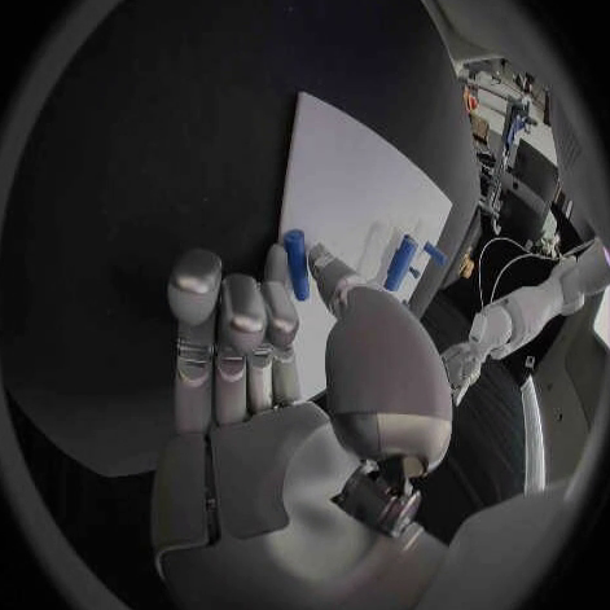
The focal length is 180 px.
[request] distance camera the short blue stick located at column 294, row 264
Give it in m.
[reply] Approx. 0.130m
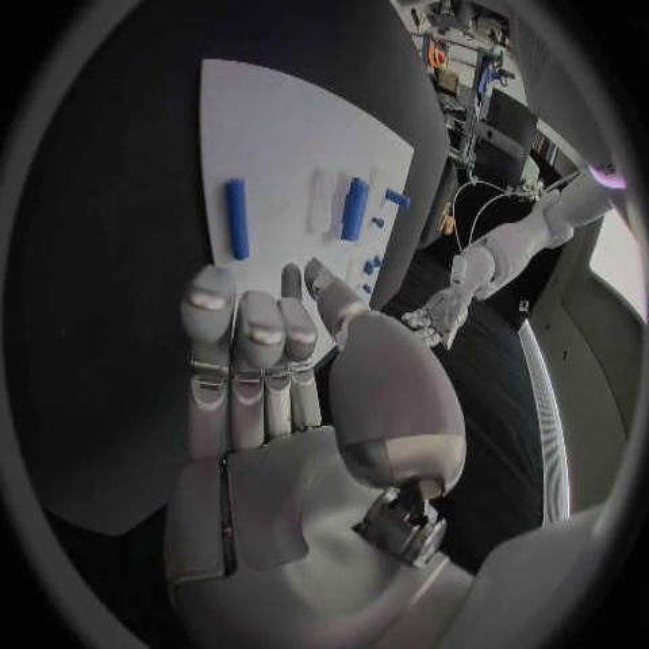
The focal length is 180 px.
[request] distance camera the rod located at column 237, row 218
Give it in m.
[reply] Approx. 0.113m
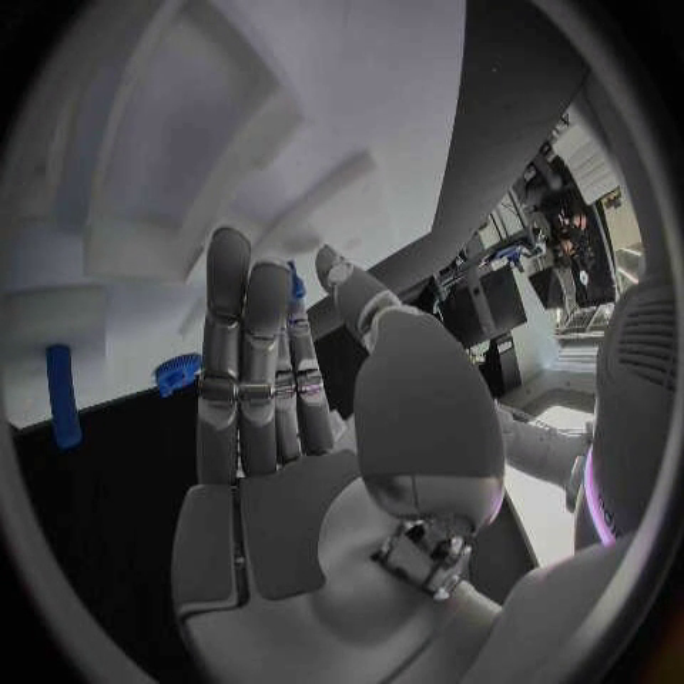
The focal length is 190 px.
[request] distance camera the point at column 442, row 188
Give it in m.
[reply] Approx. 0.128m
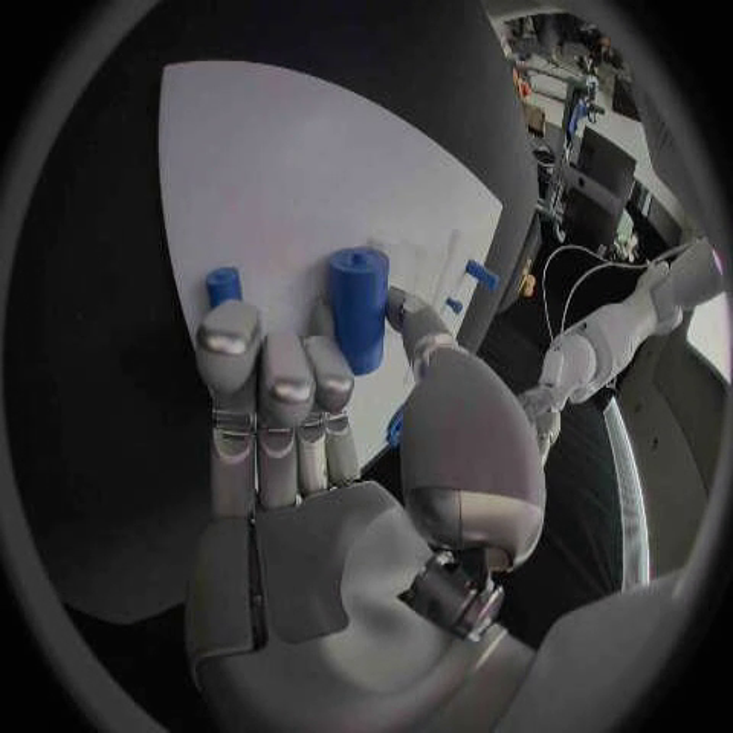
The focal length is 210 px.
[request] distance camera the small blue peg located at column 223, row 286
Give it in m.
[reply] Approx. 0.066m
